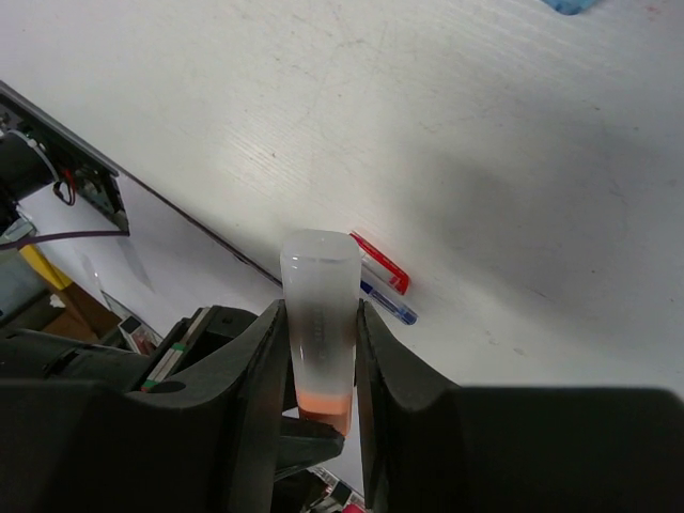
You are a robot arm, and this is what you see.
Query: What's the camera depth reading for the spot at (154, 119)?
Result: 31 cm
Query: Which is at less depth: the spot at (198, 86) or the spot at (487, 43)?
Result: the spot at (487, 43)
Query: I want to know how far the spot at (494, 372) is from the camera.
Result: 28 cm
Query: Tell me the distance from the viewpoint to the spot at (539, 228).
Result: 19 cm
